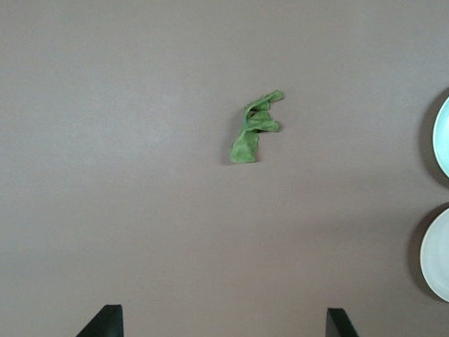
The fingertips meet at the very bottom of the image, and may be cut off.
The fingertips would come level with the lettuce at (255,127) after a forward move of 0.422 metres.
On the wrist cam picture, the lettuce at (255,127) is away from where the fingers aim, vertically, by 0.138 metres up.
Compared with the fingertips, the lettuce at (255,127) sits off to the side by 0.023 metres right.
